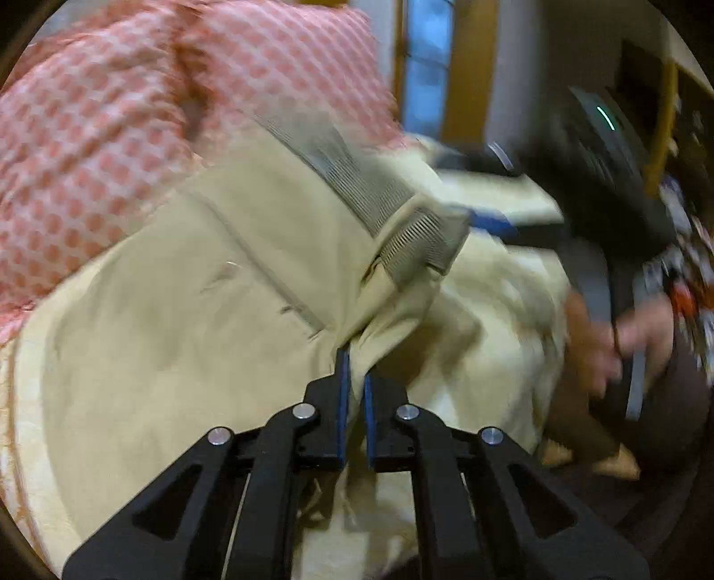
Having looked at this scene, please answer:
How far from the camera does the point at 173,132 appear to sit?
0.31m

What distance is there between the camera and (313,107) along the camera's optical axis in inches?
15.66

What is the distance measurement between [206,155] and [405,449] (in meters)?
0.52

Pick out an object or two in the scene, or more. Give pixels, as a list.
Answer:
- pink polka-dot pillow [134,102]
- khaki pants [190,313]
- grey ribbed waistband [380,202]

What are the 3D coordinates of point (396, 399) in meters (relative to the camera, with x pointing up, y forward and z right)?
(-0.037, 0.090, 0.014)

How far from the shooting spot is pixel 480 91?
1047 mm

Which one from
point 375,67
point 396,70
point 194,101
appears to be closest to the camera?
point 194,101

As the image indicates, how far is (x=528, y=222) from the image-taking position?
0.19m

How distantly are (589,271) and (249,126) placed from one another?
1.601 ft

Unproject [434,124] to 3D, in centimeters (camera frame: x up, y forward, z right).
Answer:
(105.2, 143.2, 49.3)

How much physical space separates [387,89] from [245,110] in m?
0.33

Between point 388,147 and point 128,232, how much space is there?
53.1cm

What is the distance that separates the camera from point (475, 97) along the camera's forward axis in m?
1.09

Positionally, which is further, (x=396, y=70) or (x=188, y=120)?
(x=396, y=70)

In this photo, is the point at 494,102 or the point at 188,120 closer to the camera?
the point at 188,120

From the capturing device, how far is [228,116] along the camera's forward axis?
0.36 meters

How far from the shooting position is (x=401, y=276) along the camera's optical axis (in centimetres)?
12.0

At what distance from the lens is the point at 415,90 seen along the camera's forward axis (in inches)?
44.99
